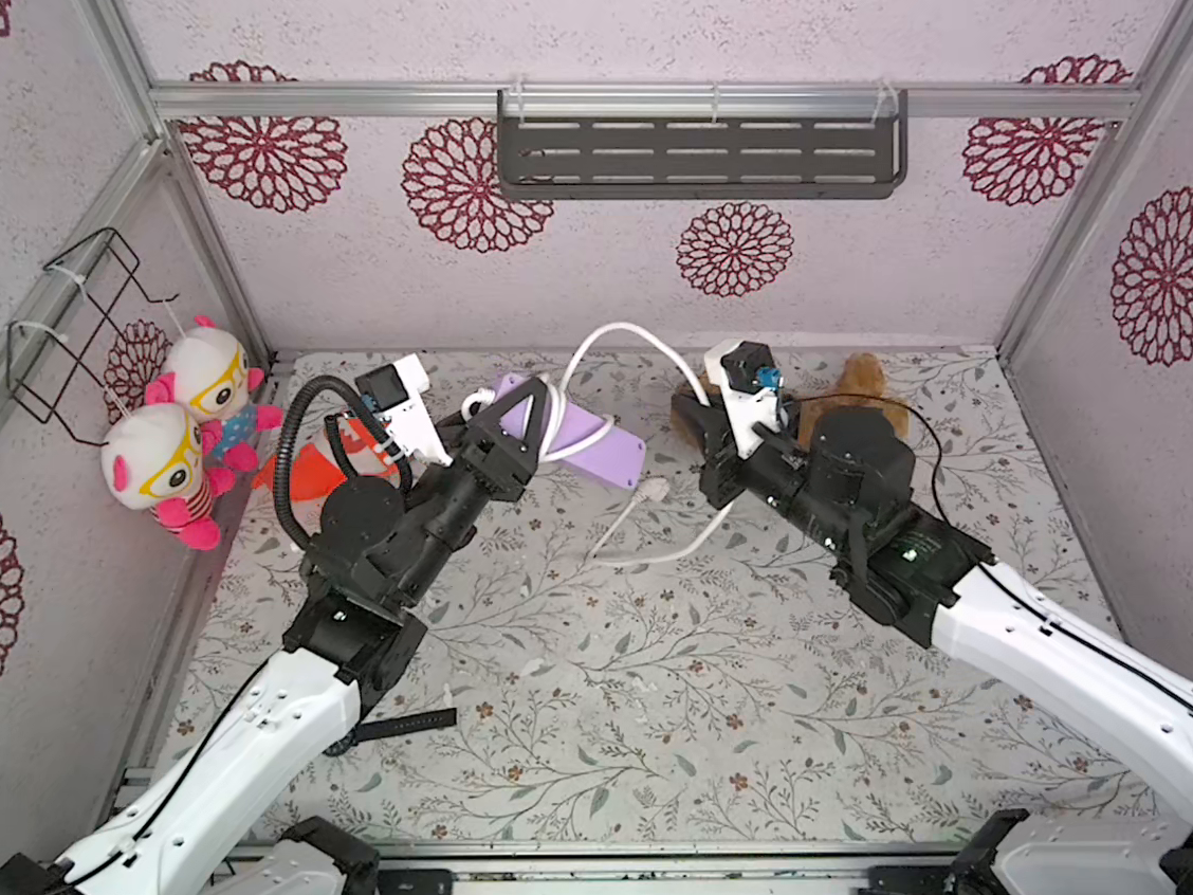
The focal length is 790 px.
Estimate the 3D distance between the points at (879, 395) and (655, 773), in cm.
58.8
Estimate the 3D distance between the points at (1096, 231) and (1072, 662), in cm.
82.0
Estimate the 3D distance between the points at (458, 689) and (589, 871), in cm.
23.8
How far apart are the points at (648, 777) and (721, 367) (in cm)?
48.3
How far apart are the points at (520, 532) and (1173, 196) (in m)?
0.891
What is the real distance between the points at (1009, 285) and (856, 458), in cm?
83.0
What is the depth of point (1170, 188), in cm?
93.7
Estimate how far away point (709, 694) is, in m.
0.898
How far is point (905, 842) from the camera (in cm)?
80.4
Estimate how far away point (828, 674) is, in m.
0.913
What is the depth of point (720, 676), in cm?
91.1
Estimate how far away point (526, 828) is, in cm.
80.8
